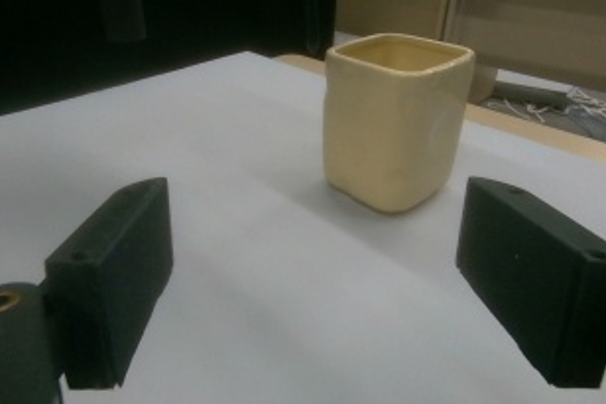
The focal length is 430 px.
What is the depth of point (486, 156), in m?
0.39
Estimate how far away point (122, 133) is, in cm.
45.4
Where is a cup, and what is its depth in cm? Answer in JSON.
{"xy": [398, 73], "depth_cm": 26.2}
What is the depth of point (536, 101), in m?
2.04
